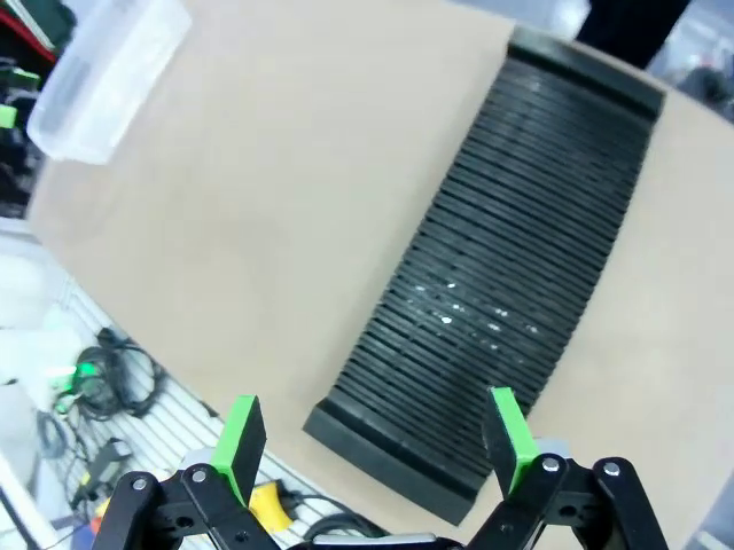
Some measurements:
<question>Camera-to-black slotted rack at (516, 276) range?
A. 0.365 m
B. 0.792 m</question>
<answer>A</answer>
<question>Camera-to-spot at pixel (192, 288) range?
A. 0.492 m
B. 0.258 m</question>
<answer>A</answer>
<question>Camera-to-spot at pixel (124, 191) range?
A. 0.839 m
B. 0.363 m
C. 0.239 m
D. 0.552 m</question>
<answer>D</answer>
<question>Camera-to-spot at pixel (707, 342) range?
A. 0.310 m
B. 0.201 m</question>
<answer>A</answer>
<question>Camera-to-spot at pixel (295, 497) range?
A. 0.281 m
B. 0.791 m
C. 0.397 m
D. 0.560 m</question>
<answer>D</answer>
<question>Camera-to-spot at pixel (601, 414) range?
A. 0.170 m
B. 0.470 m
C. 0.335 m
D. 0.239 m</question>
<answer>C</answer>
